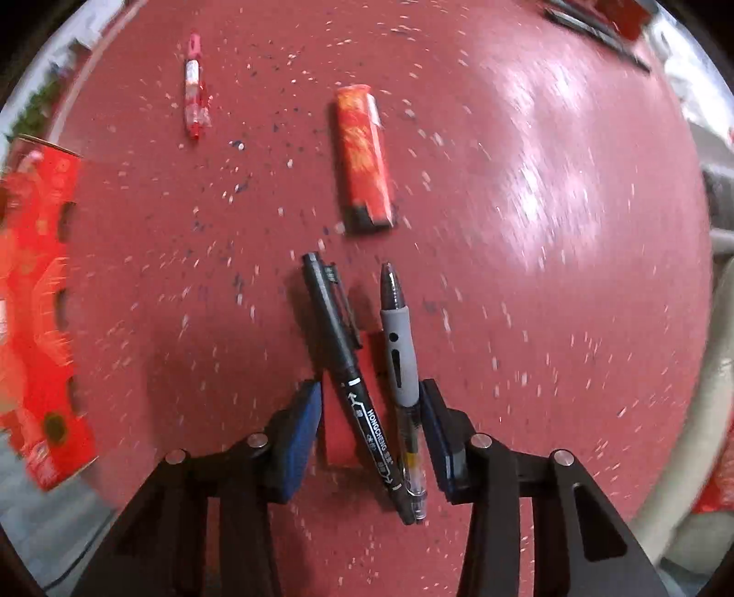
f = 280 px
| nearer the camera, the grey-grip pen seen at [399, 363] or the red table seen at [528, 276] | the grey-grip pen |
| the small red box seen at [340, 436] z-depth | 4.7in |
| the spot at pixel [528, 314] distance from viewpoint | 4.9in |
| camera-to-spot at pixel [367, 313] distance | 5.1in |
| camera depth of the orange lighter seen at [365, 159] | 4.4in |
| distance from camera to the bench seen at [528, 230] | 4.7in |
